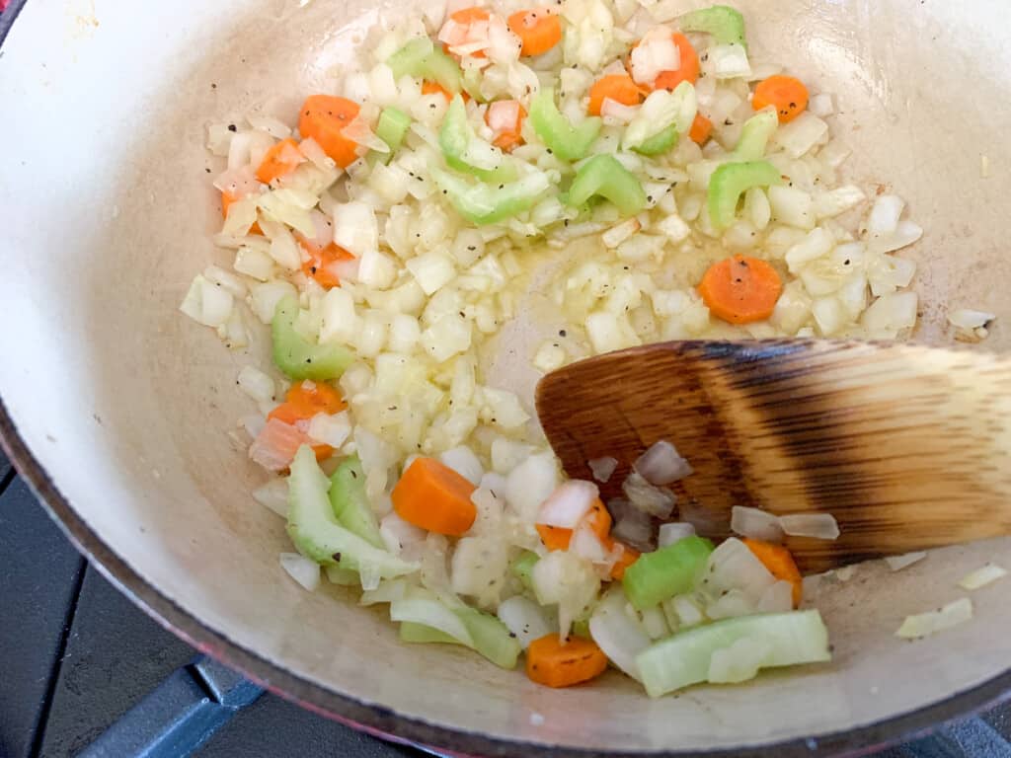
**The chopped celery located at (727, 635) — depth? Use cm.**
around 29.0 cm

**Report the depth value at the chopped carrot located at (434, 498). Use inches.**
around 13.0 in

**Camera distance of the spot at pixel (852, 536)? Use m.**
around 0.314 m

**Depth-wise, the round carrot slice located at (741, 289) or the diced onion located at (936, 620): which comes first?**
the diced onion

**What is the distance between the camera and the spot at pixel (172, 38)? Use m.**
around 0.357 m

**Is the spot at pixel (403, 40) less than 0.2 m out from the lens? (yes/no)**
no

